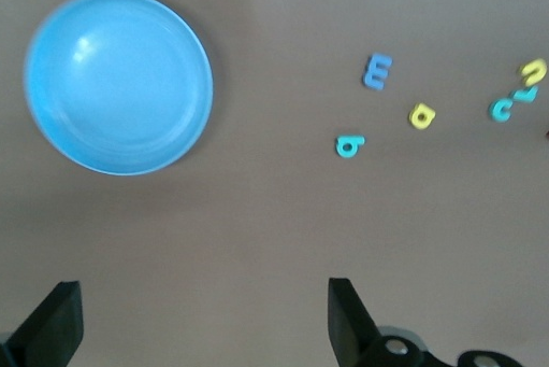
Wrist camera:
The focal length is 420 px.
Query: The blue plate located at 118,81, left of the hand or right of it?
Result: From what I can see, left.
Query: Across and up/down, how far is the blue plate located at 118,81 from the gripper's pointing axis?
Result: Move the gripper 4.6in to the left and 3.5in up.
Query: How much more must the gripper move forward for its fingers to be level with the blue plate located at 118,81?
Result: I'd say 12.0in.
